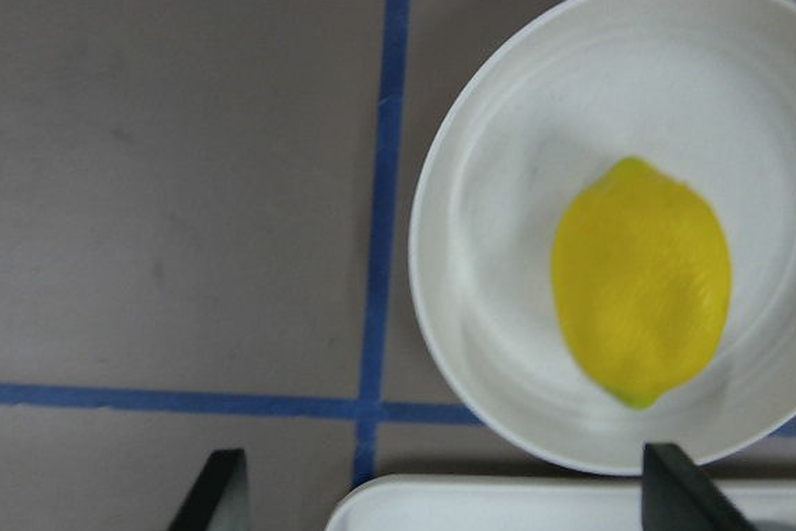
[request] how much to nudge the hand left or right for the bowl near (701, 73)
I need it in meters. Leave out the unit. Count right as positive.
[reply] +0.113
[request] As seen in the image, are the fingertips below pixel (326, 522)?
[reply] no
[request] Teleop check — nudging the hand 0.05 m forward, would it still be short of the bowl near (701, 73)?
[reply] yes
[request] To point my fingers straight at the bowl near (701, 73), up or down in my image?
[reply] up
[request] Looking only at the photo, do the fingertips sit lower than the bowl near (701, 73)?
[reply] yes
